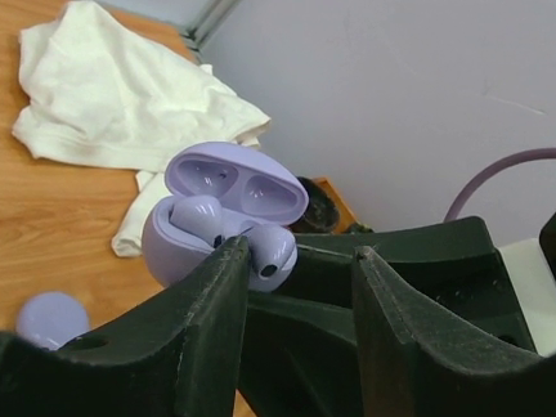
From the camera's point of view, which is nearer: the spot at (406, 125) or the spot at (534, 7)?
The spot at (534, 7).

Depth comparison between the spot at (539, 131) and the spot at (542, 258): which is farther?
The spot at (539, 131).

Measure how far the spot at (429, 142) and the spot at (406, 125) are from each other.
42 mm.

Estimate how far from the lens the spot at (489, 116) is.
636 mm.

